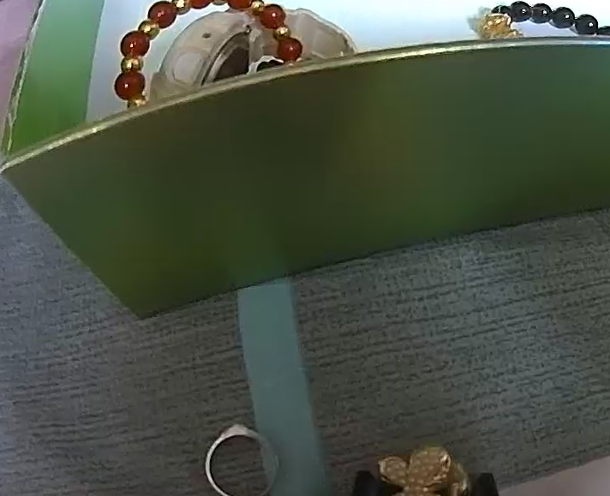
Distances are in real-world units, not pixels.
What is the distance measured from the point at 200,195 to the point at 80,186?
25 mm

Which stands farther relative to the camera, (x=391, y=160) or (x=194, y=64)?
(x=194, y=64)

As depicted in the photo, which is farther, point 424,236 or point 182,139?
point 424,236

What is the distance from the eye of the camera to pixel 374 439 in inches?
4.80

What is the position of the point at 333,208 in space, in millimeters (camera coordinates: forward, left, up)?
(120, -6, 9)

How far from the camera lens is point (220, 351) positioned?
13.7 centimetres

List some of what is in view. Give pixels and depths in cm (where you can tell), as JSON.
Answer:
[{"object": "green box", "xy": [421, 152], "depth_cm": 10.8}, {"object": "red bead bracelet", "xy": [199, 25]}, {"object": "silver ring", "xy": [242, 466]}, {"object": "gold flower-shaped ring", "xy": [421, 491]}, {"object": "black bead bracelet", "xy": [551, 18]}]

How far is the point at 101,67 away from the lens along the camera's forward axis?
0.152 metres

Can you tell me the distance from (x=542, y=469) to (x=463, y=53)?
0.099 m

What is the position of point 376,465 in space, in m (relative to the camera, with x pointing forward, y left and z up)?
(0.119, -0.016, -0.052)

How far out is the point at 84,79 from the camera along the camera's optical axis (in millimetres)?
134

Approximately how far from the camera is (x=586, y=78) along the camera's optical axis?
0.092 meters

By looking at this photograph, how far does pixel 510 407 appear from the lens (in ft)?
0.402

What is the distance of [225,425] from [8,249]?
10.1 centimetres

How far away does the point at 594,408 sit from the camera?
119mm

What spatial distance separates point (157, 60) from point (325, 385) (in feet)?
0.326

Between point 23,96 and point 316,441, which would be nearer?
point 23,96

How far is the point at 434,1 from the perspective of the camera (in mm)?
202
